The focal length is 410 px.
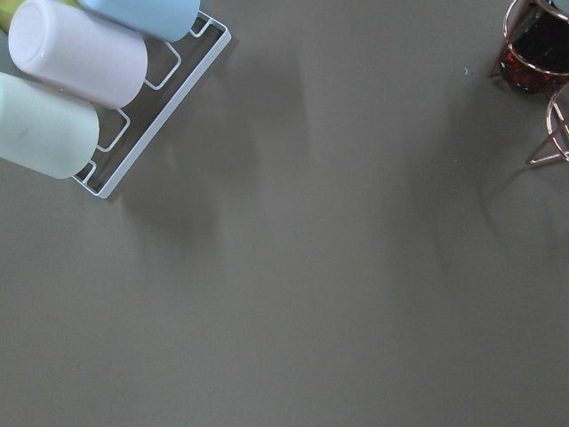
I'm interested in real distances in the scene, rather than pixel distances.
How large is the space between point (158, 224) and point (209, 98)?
0.14 m

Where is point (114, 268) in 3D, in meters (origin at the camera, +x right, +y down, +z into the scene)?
(-0.174, 0.053, 0.422)

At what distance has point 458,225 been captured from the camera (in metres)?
0.36

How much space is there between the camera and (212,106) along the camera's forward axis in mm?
440

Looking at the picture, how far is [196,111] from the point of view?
44.3 centimetres

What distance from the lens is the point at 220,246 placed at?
403 millimetres

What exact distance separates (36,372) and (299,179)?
0.33 metres

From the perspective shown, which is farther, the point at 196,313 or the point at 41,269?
the point at 41,269

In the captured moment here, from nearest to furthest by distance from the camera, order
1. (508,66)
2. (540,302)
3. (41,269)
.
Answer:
(540,302) < (508,66) < (41,269)

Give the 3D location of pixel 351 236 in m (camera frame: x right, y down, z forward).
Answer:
(0.061, 0.019, 0.379)

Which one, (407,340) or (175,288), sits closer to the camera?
(407,340)

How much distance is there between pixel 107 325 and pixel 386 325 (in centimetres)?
26.9

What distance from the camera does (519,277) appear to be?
34.2 cm

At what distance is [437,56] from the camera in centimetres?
39.9

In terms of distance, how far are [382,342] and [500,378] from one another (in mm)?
94

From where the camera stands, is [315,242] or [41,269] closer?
[315,242]

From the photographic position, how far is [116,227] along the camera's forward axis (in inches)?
17.01

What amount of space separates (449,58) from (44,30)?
0.35 m

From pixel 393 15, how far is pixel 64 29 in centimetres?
30.3

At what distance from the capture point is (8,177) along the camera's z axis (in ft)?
1.56

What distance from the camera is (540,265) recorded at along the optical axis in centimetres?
34.1

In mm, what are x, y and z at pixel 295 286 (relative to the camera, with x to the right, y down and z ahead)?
(10, 64, 380)

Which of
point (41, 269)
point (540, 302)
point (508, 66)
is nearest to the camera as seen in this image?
point (540, 302)
